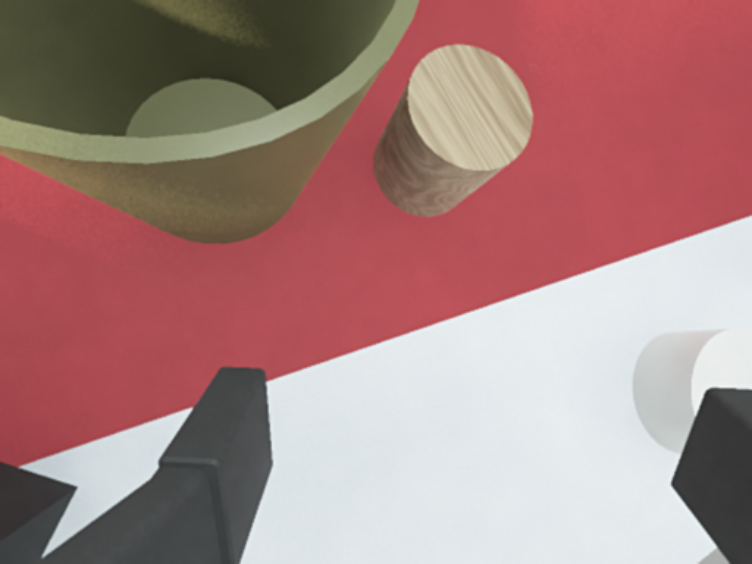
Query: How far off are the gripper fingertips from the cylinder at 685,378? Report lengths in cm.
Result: 9.4 centimeters
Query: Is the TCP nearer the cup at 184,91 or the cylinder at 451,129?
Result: The cylinder
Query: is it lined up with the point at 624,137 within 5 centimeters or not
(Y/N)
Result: N
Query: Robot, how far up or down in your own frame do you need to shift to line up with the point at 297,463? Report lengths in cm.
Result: 3.5 centimeters down
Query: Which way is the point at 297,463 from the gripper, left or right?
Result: Left
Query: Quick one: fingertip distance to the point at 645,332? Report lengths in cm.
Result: 11.2 centimeters
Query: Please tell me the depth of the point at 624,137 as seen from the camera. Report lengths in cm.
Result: 17.5 centimeters
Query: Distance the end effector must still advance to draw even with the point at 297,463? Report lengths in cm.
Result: 2.5 centimeters
